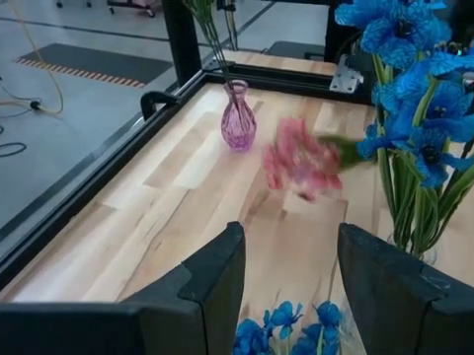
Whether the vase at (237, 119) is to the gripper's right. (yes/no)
No.
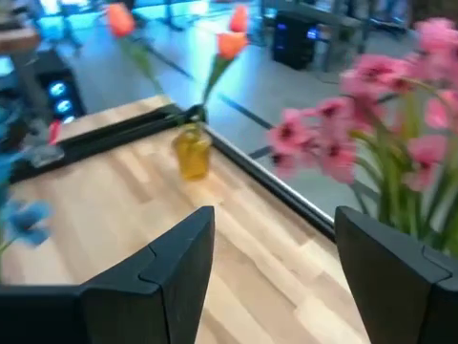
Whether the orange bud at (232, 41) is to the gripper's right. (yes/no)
No.
